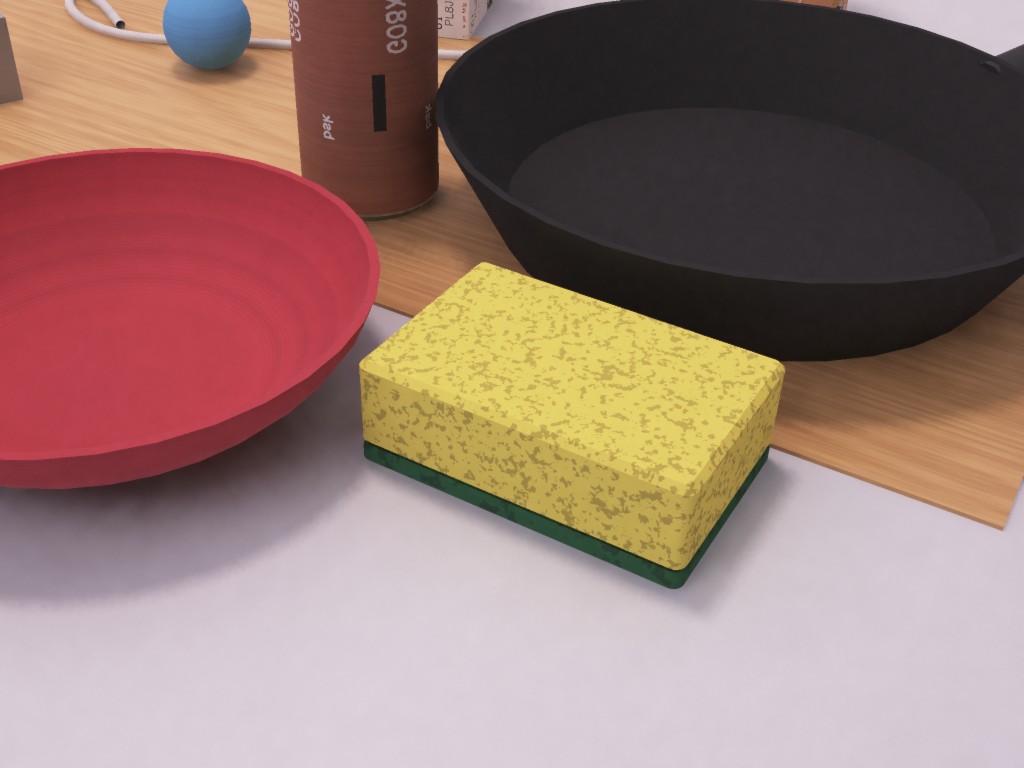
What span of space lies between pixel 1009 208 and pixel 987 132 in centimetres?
4.4

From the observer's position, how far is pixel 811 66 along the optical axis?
0.546 m

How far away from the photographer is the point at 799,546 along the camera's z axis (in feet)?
1.110

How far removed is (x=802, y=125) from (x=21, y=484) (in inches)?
14.45

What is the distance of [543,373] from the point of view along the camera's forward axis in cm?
33.9

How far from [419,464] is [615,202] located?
0.172 m

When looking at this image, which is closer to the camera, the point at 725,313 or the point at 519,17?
the point at 725,313

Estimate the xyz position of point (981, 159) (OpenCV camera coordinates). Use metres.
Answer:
(0.187, -0.089, 0.494)

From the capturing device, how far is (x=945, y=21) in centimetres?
66.6

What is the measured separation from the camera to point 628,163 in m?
0.508

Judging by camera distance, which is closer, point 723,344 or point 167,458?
point 167,458

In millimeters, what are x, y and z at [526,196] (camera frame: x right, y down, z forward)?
(6, -73, 482)

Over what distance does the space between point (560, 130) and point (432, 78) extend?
9.1cm

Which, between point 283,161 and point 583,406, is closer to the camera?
point 583,406

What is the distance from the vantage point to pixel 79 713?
287 millimetres

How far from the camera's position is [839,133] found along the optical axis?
0.537 metres

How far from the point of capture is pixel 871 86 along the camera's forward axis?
0.535m
